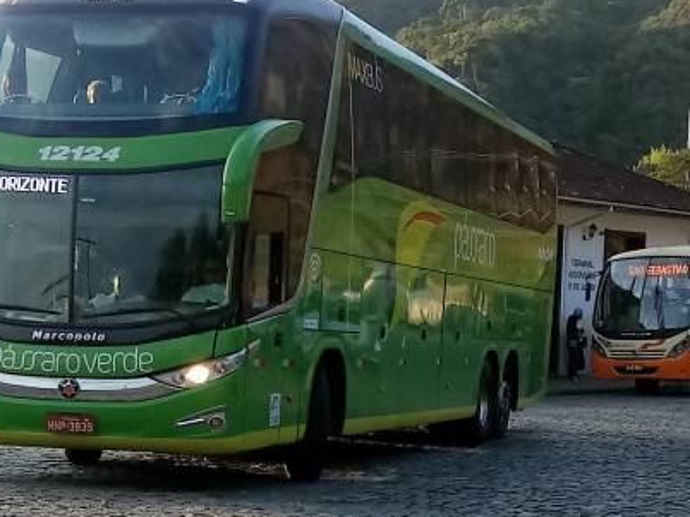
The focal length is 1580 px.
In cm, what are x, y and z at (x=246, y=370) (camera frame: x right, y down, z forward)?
(-75, 85, 1202)

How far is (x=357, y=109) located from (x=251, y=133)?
2.50 metres

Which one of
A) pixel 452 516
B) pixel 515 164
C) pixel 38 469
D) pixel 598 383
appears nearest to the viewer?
pixel 452 516

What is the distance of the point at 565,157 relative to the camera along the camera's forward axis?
4311 centimetres

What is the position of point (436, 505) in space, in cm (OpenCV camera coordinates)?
(71, 191, 1222)

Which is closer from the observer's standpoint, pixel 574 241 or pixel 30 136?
pixel 30 136

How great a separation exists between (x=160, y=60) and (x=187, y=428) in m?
2.85

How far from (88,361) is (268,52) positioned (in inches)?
110

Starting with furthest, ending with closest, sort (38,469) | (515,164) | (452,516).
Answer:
(515,164) > (38,469) > (452,516)

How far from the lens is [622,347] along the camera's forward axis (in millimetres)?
34604

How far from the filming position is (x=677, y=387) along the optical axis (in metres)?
39.2

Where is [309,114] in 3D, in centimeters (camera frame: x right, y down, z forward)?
(-29, -119, 1296)

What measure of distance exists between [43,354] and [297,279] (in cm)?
217

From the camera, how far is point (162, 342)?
11819mm

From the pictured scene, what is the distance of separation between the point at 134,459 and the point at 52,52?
15.1 ft

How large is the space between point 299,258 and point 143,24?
2.25m

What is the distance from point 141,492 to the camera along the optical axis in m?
12.5

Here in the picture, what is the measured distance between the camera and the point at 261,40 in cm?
1229

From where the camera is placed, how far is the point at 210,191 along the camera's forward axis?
11.9 m

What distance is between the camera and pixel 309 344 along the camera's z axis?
13140mm

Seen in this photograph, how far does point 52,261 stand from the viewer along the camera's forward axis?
39.4ft

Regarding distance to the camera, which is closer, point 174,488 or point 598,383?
point 174,488
